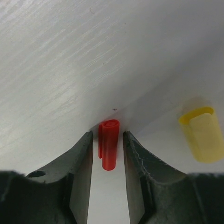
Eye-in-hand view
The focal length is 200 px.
Please report the left/right offset of the yellow cap at (x=203, y=136) from the gripper. I need it in mm. Leave out the unit. Positive means right.
Answer: 62
